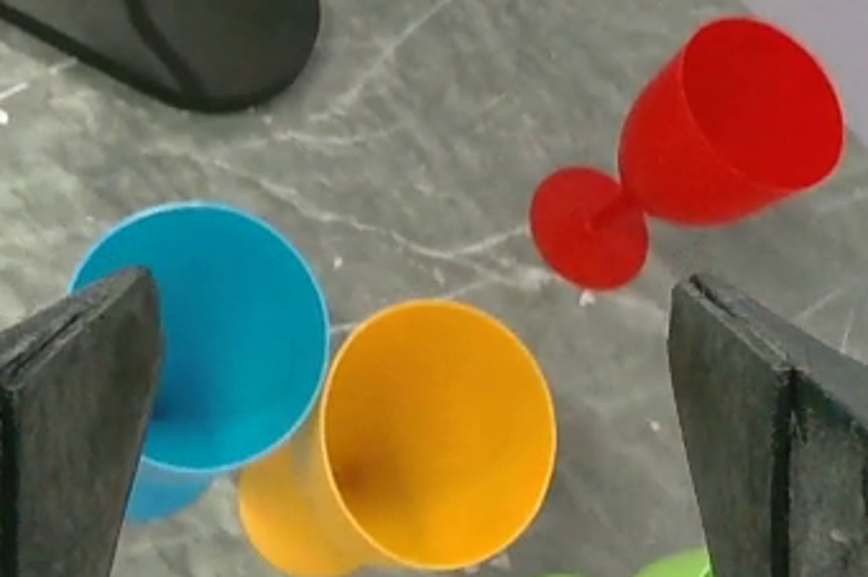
With respect to the red goblet, does a leftward slide of the gripper in the camera image move it away from it or toward it? away from it
Pushing the orange cup @ column 419, row 463 away from the red goblet: left or right, camera view? left
In a Ken Burns effect going from the blue cup @ column 243, row 305 to the orange cup @ column 419, row 463, does the view drift right or left? right
If the blue cup @ column 243, row 305 were shoved to the left across the picture, would it head toward the edge or the middle? the edge
